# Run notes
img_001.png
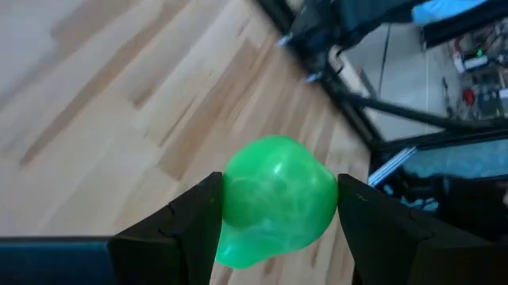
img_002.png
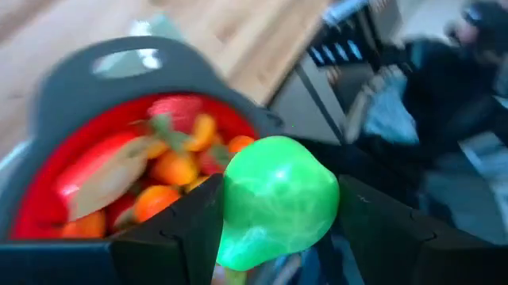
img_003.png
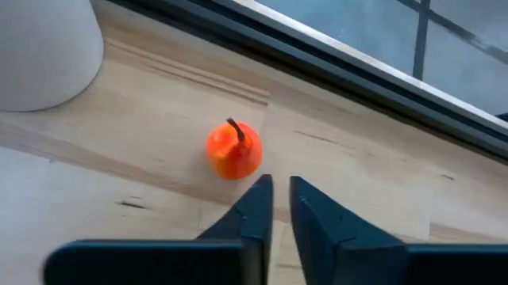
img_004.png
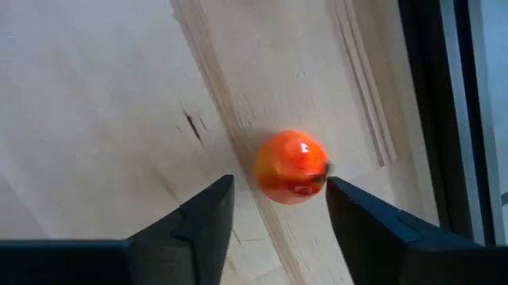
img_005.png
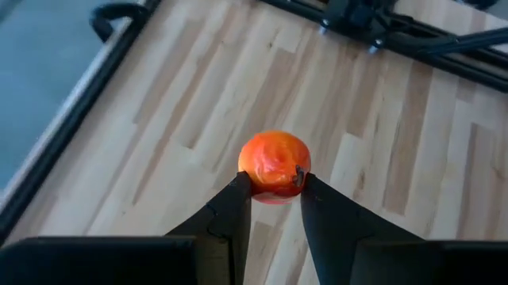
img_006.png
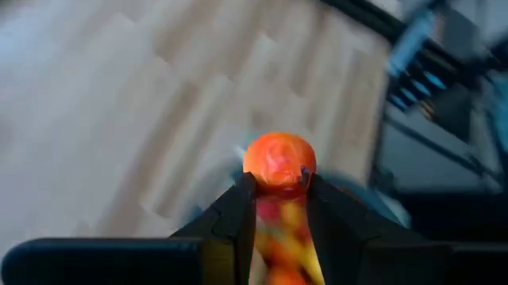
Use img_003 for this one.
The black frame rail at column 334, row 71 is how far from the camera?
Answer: It's roughly 6.7 in from the lens.
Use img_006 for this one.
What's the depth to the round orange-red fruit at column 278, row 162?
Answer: 3.8 in, roughly.
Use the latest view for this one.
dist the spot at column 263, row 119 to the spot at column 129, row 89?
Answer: approx 9.6 in
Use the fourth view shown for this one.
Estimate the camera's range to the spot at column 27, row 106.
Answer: 3.9 in or so.
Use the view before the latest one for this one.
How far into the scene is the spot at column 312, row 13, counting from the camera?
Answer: 19.7 in or so.
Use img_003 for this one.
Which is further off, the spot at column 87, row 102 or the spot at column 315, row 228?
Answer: the spot at column 87, row 102
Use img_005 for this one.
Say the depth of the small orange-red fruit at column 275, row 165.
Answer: About 3.9 in from the camera.
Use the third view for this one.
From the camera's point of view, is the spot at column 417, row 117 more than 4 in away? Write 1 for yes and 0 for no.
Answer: 1
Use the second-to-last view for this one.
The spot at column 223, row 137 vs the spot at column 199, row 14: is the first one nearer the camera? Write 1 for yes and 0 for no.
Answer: 1
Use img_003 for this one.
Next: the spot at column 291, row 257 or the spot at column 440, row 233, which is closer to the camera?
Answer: The spot at column 291, row 257 is the nearer one.
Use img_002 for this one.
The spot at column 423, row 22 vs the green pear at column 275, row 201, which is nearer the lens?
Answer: That's the green pear at column 275, row 201.
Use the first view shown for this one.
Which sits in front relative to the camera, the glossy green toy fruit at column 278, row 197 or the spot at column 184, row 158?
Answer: The glossy green toy fruit at column 278, row 197 is closer.
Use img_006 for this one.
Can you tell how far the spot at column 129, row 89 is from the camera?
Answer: About 17.2 in.
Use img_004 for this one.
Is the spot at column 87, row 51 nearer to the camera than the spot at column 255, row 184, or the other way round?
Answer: the spot at column 87, row 51
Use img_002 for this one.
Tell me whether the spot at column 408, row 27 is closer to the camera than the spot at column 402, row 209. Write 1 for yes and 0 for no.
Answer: 0
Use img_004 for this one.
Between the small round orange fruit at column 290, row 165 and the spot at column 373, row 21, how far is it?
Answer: They're about 3.0 in apart.
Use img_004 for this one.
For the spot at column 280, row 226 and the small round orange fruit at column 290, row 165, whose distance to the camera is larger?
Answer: The more distant is the spot at column 280, row 226.
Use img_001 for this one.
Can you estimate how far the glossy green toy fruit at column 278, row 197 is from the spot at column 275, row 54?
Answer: ~18.2 in
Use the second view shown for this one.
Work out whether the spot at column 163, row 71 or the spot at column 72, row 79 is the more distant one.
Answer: The spot at column 163, row 71 is more distant.
